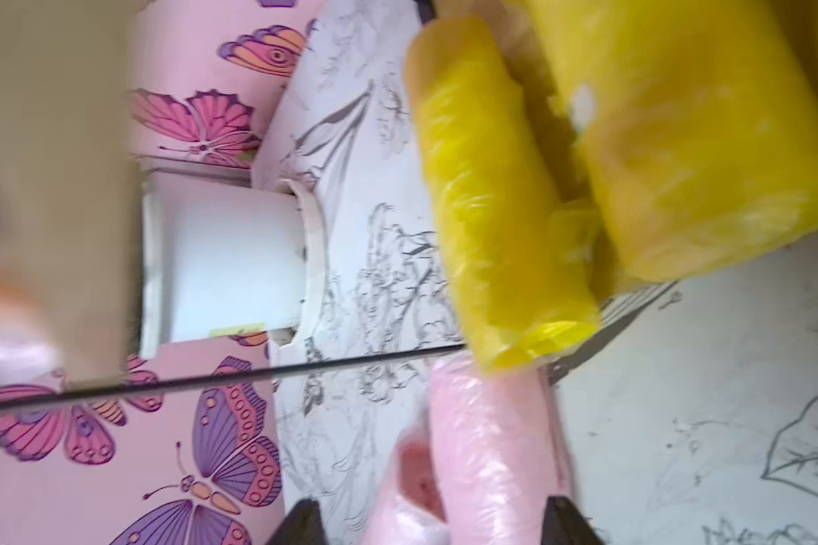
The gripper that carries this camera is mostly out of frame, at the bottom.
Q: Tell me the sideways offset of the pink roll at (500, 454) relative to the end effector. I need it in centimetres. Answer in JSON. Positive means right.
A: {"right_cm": 2.8}
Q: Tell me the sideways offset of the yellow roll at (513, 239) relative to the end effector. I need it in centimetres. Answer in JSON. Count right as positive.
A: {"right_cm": 2.8}
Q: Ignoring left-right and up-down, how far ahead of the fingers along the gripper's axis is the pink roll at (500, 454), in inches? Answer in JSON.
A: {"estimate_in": 2.7}
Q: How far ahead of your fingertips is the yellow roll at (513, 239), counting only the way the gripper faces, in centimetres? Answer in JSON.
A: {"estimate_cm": 8.1}
